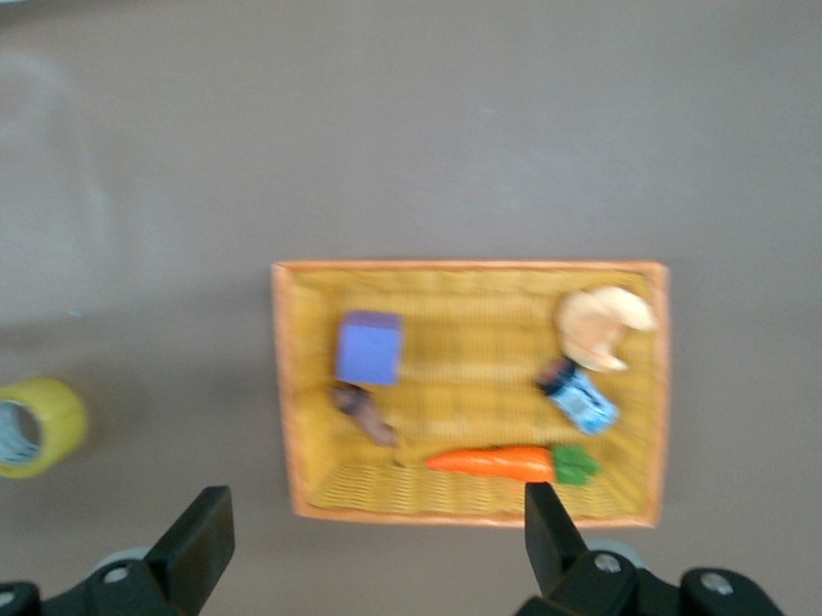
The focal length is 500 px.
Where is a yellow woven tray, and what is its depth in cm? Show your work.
Position in the image: (478, 324)
Edge pixels: (280, 394), (667, 394)
Span in the image = 667 - 280 = 387 px
Physical span ≈ 40.3 cm
Distance = focal length × physical span / span in the image = 500 × 40.3 / 387 = 52.1 cm
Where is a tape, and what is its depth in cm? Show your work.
Position in the image: (44, 422)
Edge pixels: (43, 377), (43, 470)
Span in the image = 470 - 377 = 93 px
Physical span ≈ 10.9 cm
Distance = focal length × physical span / span in the image = 500 × 10.9 / 93 = 58.6 cm
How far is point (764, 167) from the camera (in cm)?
53.3
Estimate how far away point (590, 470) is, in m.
0.550
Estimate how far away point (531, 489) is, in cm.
14.0
